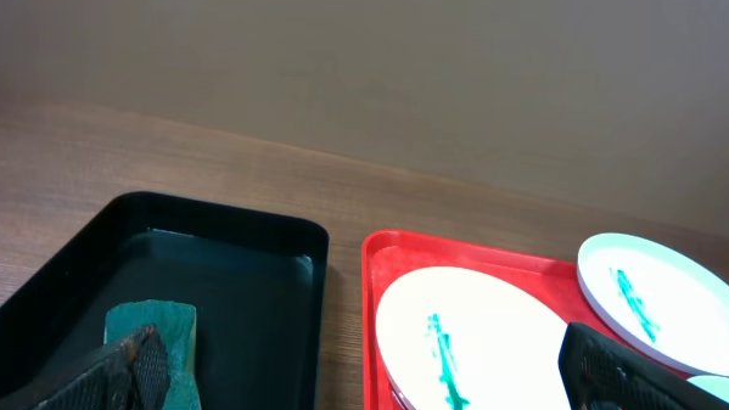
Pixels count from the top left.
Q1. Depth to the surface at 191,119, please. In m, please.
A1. That's 0.572 metres.

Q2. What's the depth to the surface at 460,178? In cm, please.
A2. I'd say 62.9 centimetres.

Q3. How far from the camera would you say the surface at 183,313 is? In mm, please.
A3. About 257 millimetres.

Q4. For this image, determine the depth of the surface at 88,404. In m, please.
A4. Approximately 0.069 metres.

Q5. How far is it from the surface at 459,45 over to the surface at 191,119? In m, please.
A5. Around 0.391 metres, point to point.

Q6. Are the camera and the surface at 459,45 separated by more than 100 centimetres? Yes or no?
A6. No

